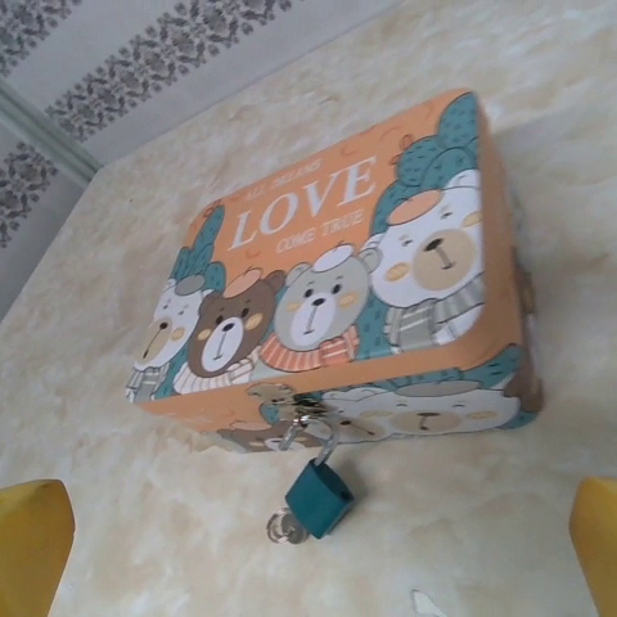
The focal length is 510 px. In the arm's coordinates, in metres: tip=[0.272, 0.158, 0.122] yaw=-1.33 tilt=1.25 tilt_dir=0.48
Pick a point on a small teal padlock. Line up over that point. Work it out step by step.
Small teal padlock: at (321, 495)
Going straight down, the gripper lands at: (523, 611)
Gap right in the picture ≈ -0.066 m
Gap up in the picture ≈ 0.047 m
Picture right, in the arm's axes = (cos(yaw), sin(yaw)) = (cos(-1.33), sin(-1.33)) = (0.238, -0.971)
Picture up, in the arm's axes = (-sin(yaw), cos(yaw)) = (0.971, 0.238)
Move = gap right × picture right + gap up × picture up = -0.066 × (0.238, -0.971) + 0.047 × (0.971, 0.238) = (0.030, 0.075) m
New position = tip + move = (0.272, 0.158) + (0.030, 0.075) = (0.302, 0.233) m
Length of the move = √(0.030² + 0.075²) = 0.081 m
Lined up to begin with (within 0.02 m)? 0.081 ≥ 0.02, so no
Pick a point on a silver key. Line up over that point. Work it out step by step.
Silver key: at (284, 523)
Going straight down, the gripper lands at: (523, 611)
Gap right in the picture ≈ -0.098 m
Gap up in the picture ≈ 0.047 m
Picture right, in the arm's axes = (cos(yaw), sin(yaw)) = (cos(-1.33), sin(-1.33)) = (0.238, -0.971)
Picture up, in the arm's axes = (-sin(yaw), cos(yaw)) = (0.971, 0.238)
Move = gap right × picture right + gap up × picture up = -0.098 × (0.238, -0.971) + 0.047 × (0.971, 0.238) = (0.022, 0.106) m
New position = tip + move = (0.272, 0.158) + (0.022, 0.106) = (0.294, 0.264) m
Length of the move = √(0.022² + 0.106²) = 0.108 m
Lined up to begin with (within 0.02 m)? 0.108 ≥ 0.02, so no
